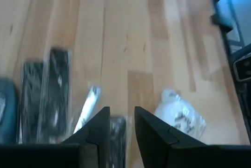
1. Fingertips to the dark tube at (118, 137): how far? Measure in inches.
I'd put it at 4.3 inches.
